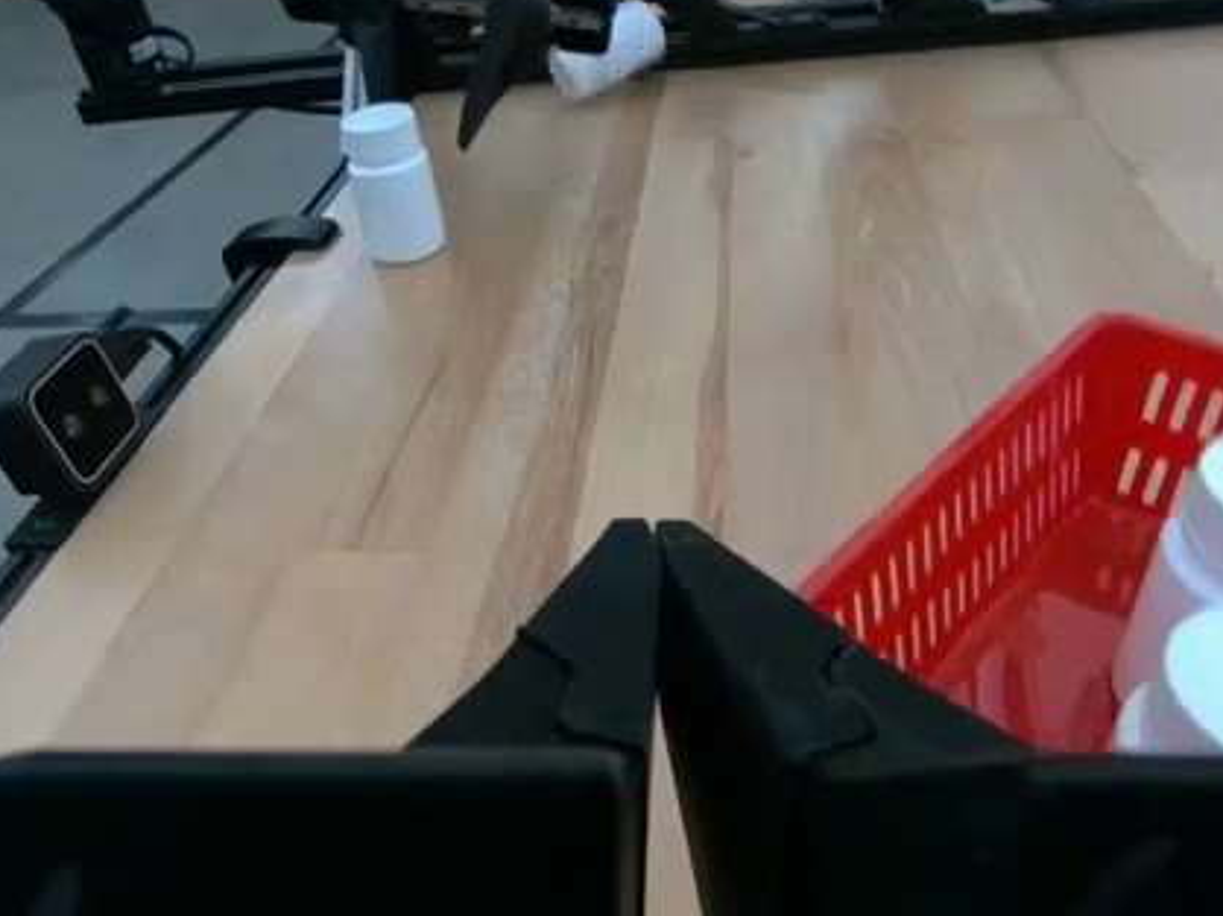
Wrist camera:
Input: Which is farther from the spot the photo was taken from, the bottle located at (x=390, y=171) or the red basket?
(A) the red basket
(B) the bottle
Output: B
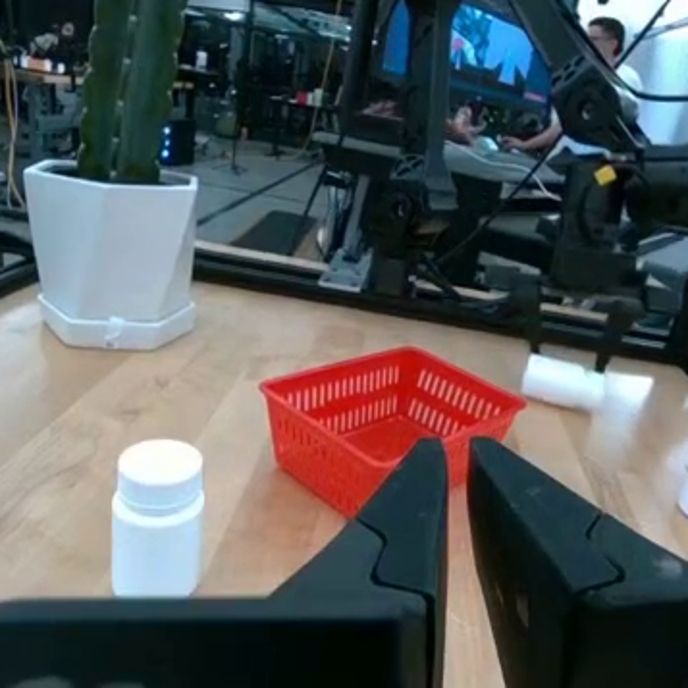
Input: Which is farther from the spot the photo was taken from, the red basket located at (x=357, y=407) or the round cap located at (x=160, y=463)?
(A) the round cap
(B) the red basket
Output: B
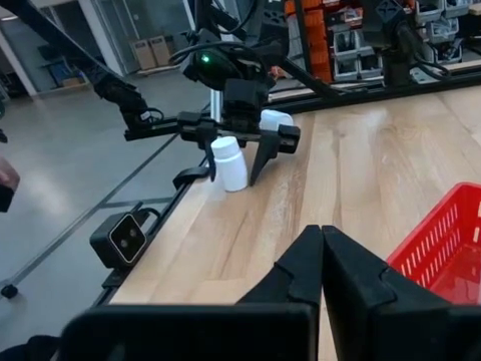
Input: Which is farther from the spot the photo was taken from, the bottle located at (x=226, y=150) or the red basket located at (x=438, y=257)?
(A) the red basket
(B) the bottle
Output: B
